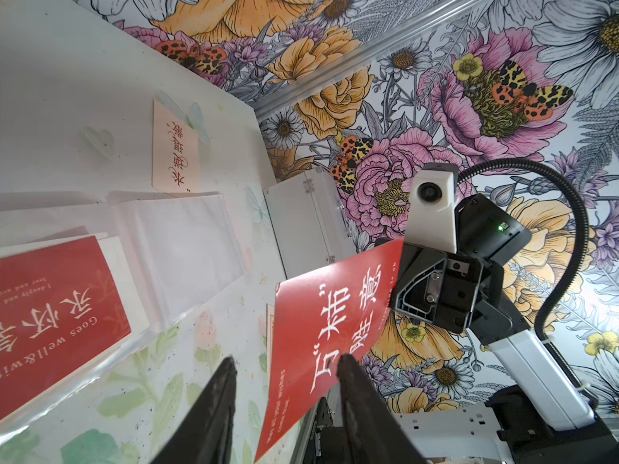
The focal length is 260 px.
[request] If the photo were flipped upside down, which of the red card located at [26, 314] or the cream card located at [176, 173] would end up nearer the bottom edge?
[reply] The cream card.
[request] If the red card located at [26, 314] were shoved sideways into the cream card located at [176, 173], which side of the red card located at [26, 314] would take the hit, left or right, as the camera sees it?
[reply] Right.
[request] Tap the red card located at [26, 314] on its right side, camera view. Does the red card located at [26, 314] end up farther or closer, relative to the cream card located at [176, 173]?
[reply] Farther.
